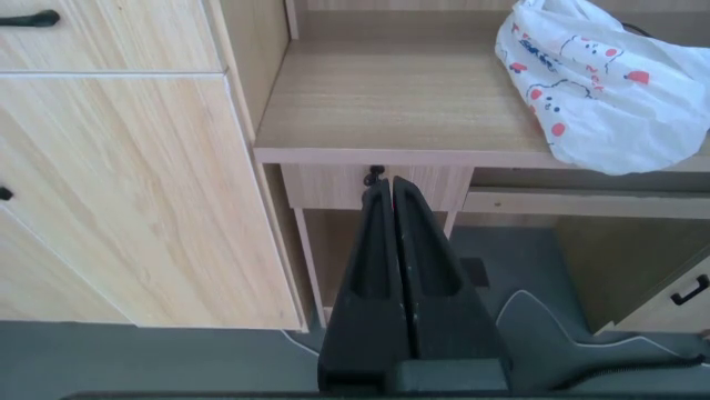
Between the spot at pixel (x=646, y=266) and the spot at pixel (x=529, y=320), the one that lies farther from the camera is the spot at pixel (x=529, y=320).
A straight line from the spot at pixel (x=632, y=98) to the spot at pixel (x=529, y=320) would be 32 in long.
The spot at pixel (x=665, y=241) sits 31 in from the camera.
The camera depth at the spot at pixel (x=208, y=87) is 18 in.
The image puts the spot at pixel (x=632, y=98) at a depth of 18 in.
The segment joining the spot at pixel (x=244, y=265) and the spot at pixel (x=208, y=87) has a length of 16 in.
